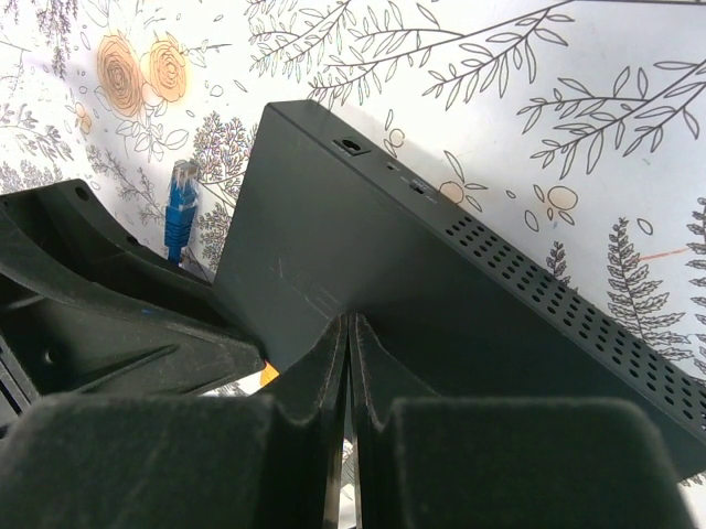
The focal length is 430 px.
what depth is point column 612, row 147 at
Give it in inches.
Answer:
4.5
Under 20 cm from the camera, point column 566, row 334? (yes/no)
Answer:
Yes.
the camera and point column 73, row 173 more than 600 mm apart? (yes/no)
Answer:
No.
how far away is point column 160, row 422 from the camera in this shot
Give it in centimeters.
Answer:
3.3
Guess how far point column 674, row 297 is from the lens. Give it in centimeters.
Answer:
11.7
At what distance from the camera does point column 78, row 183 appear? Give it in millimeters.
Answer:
206
